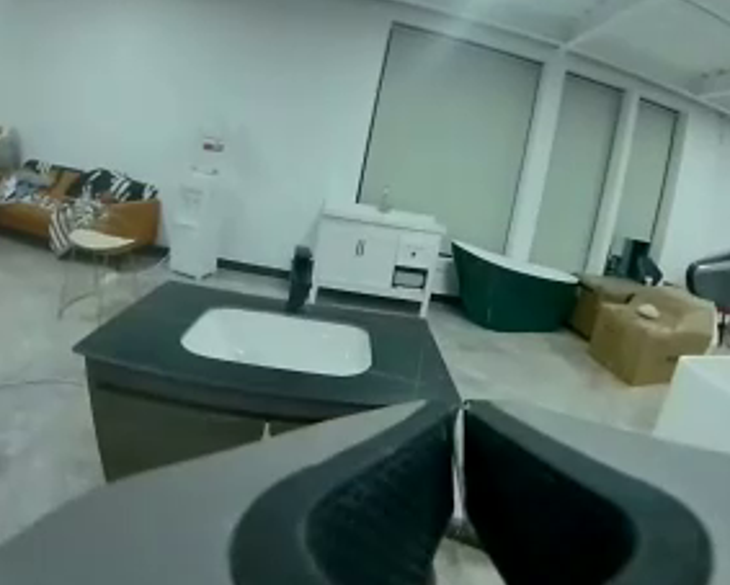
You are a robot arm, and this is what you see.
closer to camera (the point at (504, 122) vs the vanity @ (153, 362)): The vanity @ (153, 362)
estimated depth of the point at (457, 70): 310 cm
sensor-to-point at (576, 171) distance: 340 cm
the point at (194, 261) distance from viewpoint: 327 cm
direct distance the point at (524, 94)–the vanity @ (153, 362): 366 cm
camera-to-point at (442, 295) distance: 373 cm
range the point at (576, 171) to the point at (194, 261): 368 cm
